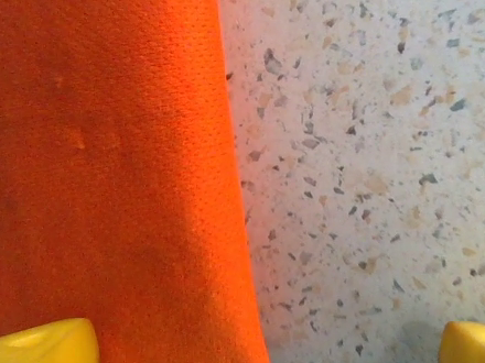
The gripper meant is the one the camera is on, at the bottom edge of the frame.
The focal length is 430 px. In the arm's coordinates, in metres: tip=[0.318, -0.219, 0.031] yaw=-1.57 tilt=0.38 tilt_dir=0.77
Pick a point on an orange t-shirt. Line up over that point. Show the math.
Orange t-shirt: at (73, 145)
Spot straight below the gripper: (287, 305)
Gap right in the image ~ -0.044 m
Gap up in the image ~ 0.043 m
Image right, in the arm's axes = (cos(yaw), sin(yaw)) = (cos(-1.57), sin(-1.57)) = (0.001, -1.000)
Image up, in the arm's axes = (-sin(yaw), cos(yaw)) = (1.000, 0.001)
Move = gap right * image right + gap up * image up = -0.044 * (0.001, -1.000) + 0.043 * (1.000, 0.001) = (0.043, 0.044) m
New position = tip + move = (0.318, -0.219) + (0.043, 0.044) = (0.361, -0.175) m
Length of the move = sqrt(0.043**2 + 0.044**2) = 0.062 m
Lined up before moving (within 0.02 m)? 0.062 >= 0.02, so no
